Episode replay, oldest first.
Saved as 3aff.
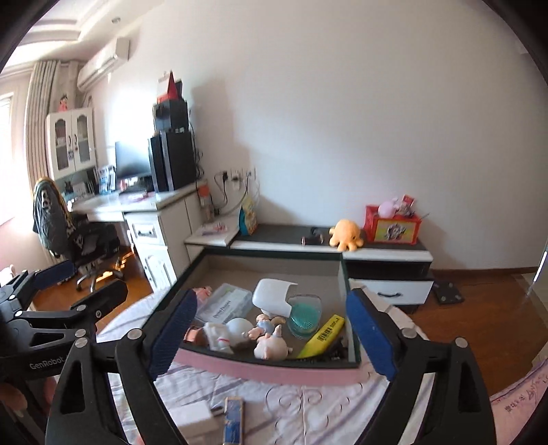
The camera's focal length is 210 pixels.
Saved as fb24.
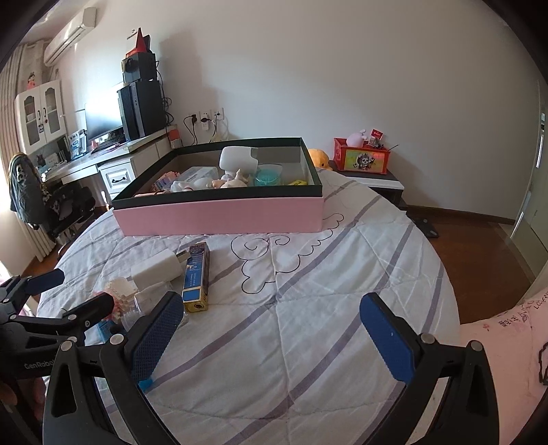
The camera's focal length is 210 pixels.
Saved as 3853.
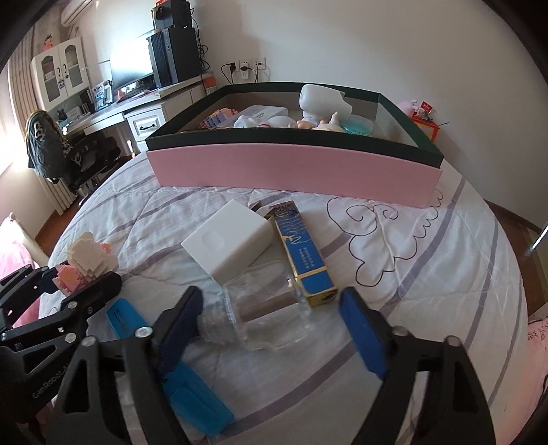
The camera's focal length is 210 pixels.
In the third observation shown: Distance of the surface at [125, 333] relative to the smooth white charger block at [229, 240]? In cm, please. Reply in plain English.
roughly 8.9 cm
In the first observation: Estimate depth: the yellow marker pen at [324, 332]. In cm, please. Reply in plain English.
The camera is 26.2 cm from the yellow marker pen at [324, 332].
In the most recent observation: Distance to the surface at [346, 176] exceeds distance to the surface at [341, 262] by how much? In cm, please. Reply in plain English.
Looks like 2.8 cm.
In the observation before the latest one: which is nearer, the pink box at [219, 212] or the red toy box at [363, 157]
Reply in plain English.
The pink box is closer to the camera.
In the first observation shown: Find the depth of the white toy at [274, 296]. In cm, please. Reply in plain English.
Approximately 27.1 cm.
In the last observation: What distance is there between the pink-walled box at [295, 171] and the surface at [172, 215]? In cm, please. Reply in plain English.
The distance is about 11.3 cm.
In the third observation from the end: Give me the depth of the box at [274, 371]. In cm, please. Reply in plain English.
About 19.8 cm from the camera.
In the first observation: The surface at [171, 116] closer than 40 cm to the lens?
No.
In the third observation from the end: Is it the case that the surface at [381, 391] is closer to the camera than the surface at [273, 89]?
Yes.
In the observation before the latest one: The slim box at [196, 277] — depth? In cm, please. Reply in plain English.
Approximately 18.0 cm.
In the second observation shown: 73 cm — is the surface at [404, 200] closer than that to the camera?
No.
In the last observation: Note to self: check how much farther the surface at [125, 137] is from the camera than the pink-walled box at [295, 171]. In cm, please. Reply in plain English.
About 146.7 cm further away.
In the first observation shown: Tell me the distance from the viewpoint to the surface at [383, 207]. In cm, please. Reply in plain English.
Around 111.3 cm.
